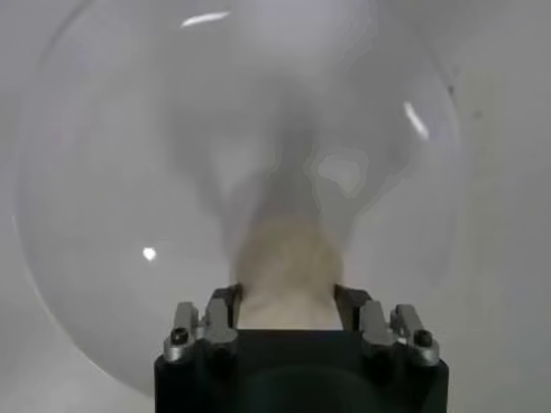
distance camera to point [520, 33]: 27.6 centimeters
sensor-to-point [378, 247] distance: 27.3 centimeters
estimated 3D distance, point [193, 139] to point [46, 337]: 16.2 centimeters
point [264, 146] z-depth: 25.0 centimeters
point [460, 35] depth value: 26.8 centimeters
